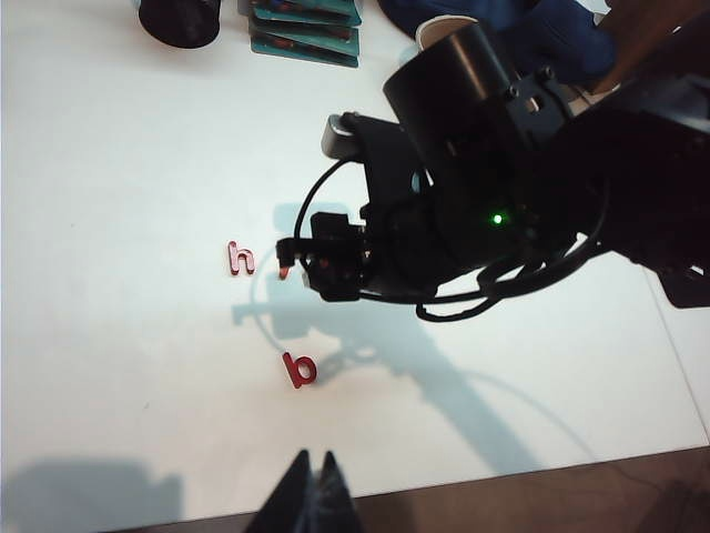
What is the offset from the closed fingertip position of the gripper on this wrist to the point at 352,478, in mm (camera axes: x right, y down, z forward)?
(-1, 134, 318)

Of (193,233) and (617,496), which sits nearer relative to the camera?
(193,233)

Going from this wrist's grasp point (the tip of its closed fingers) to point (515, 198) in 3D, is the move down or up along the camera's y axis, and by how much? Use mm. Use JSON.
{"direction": "up", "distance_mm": 69}

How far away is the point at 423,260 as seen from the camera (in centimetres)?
28.9

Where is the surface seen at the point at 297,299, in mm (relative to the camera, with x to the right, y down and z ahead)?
(-62, 29, 466)

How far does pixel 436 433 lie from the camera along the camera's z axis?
453 mm

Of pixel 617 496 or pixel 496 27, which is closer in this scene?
pixel 496 27

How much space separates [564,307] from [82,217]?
0.492 meters

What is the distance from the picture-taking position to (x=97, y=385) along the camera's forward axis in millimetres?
383

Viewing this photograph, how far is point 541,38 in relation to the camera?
25.12 inches

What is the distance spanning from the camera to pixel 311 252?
0.304 m

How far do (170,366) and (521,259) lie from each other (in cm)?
29.3

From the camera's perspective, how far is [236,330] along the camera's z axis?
0.435m

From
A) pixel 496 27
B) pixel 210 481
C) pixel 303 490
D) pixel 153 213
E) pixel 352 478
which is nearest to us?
pixel 303 490

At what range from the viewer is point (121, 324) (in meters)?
0.407

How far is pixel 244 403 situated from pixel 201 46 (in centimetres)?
39.5

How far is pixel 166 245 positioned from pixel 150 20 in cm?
26.7

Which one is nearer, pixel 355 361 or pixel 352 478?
pixel 352 478

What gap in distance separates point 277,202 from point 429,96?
29.8 centimetres

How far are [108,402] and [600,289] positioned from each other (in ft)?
1.721

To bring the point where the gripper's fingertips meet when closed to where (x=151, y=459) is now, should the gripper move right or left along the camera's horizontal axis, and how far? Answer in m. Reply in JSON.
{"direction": "left", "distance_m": 0.148}

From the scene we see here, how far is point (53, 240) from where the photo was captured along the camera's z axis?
419mm

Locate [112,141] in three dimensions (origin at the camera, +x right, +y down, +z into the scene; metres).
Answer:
(-0.236, -0.118, 0.475)

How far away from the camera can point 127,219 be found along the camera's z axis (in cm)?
44.7

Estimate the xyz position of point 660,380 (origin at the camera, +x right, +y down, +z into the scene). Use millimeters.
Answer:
(331, 126, 566)

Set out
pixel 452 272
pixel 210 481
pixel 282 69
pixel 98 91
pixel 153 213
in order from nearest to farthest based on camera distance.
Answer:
pixel 452 272
pixel 210 481
pixel 153 213
pixel 98 91
pixel 282 69

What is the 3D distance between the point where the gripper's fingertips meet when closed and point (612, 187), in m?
0.152
